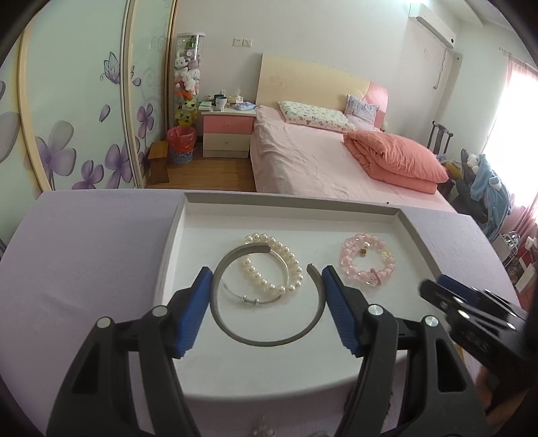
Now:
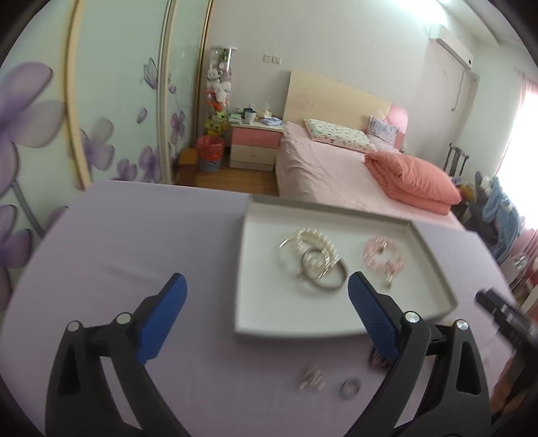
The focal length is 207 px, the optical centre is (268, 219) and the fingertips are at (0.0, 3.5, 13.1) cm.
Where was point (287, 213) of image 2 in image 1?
[238, 212]
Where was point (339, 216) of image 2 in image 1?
[308, 209]
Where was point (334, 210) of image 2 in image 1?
[299, 203]
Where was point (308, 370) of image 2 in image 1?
[256, 429]
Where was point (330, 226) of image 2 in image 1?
[295, 224]
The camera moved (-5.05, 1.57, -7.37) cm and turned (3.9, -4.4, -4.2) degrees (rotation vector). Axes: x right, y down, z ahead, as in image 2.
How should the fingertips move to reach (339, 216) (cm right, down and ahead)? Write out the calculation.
Same point in image 1: (308, 209)
Lens distortion: too large to triangulate
Depth by eye ≈ 33.6 cm
Right of the camera ≈ 12.1 cm
Down from the camera ≈ -0.5 cm
Offset = (right, down, depth) − fingertips = (12.1, -0.5, 33.6) − (0.0, 3.5, 13.1) = (12.1, -4.0, 20.5) cm
Between the fingers? no
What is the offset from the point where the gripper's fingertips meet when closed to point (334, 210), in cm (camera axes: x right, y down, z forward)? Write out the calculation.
Same point in image 1: (299, 203)
Lens distortion: too large to triangulate
Depth by eye ≈ 33.2 cm
Right of the camera ≈ 11.0 cm
Down from the camera ≈ -1.5 cm
Offset = (right, down, depth) − fingertips = (11.0, -1.5, 33.2) − (0.0, 3.5, 13.1) = (11.0, -5.0, 20.1) cm
Between the fingers? no
